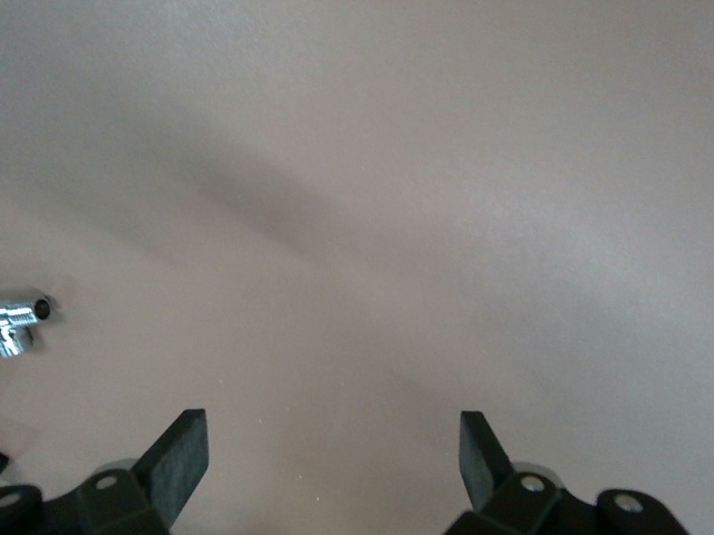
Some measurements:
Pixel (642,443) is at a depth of 0.33m.
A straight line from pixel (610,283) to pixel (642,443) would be 0.14m long.
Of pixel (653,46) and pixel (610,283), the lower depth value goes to pixel (653,46).
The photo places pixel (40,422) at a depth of 0.32m.
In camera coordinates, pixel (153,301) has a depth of 0.29m.
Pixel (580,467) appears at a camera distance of 0.34m.
